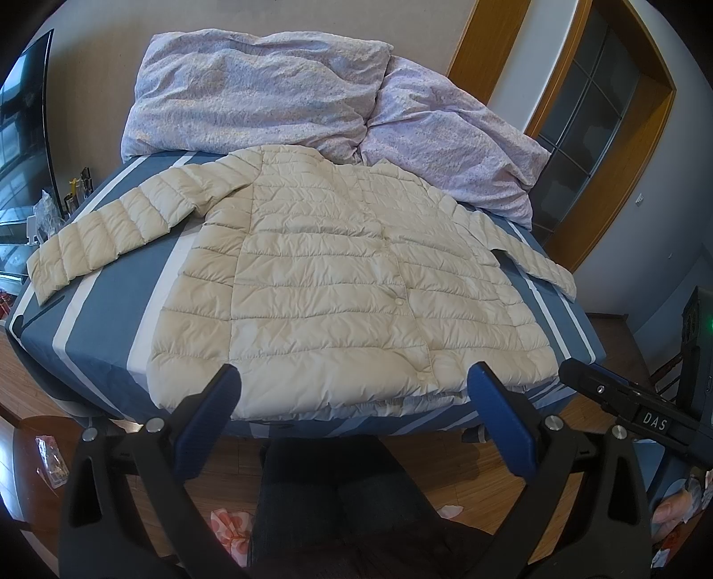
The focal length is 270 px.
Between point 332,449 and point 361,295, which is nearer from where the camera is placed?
point 361,295

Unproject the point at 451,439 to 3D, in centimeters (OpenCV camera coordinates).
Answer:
(38.6, 59.6, 93.4)

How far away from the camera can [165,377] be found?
19.8 centimetres

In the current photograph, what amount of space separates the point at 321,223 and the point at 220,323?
202mm

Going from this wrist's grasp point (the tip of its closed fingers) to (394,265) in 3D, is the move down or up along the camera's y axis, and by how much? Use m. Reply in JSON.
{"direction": "up", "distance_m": 0.068}

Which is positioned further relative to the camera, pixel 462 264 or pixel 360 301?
pixel 462 264

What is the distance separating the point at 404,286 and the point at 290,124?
48.0 cm

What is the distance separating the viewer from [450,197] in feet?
2.080

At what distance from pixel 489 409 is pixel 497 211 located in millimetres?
781

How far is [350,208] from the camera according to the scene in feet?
1.436

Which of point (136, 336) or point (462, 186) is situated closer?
point (136, 336)

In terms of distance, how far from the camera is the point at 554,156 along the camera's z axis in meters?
1.078

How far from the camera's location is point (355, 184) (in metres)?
0.524

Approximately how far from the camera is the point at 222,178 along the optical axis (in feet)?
1.334

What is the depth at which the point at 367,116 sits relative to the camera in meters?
0.597

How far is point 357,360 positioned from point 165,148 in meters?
0.647

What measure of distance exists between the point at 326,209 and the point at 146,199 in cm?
30.7

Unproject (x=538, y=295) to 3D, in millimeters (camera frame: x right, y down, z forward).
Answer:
(397, 10, 498)

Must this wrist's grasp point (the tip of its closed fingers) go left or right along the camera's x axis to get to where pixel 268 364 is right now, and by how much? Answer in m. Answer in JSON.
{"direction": "left", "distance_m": 0.076}

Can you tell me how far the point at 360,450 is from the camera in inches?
18.65

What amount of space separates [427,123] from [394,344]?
0.559 meters

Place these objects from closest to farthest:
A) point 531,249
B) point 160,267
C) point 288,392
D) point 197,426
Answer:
point 197,426, point 288,392, point 160,267, point 531,249

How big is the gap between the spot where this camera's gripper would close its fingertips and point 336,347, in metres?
0.123

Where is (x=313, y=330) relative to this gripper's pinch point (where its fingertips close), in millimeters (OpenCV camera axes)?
(-40, 4, 131)

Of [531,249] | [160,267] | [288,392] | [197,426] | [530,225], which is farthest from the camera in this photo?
[530,225]

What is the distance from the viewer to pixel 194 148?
491mm

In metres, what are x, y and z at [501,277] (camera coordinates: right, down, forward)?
(0.267, -0.024, 0.450)
